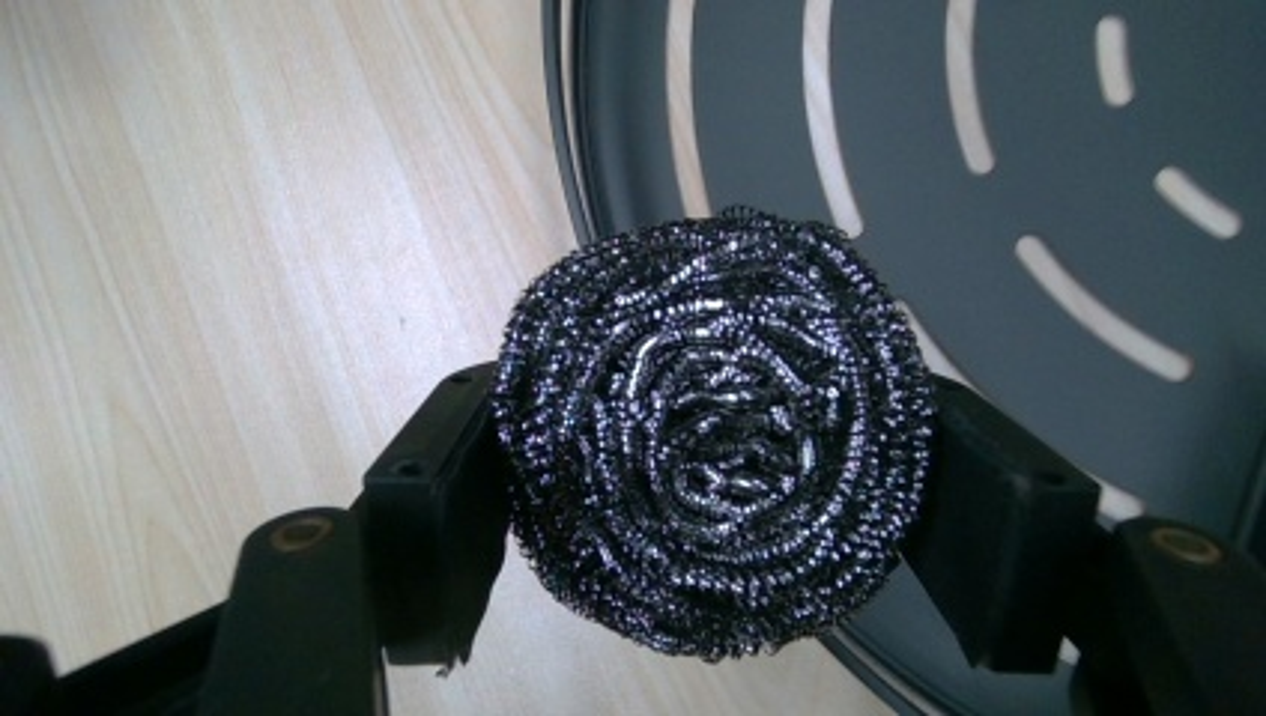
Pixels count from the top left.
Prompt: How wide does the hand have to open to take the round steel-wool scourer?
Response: 4.6 centimeters

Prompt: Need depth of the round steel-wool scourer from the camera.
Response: 6.5 centimeters

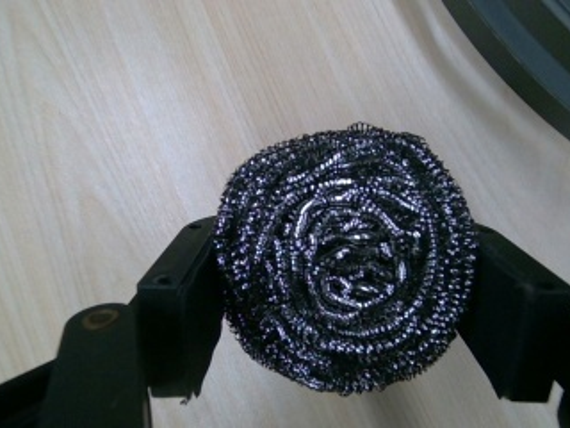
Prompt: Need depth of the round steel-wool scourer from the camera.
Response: 6.5 centimeters

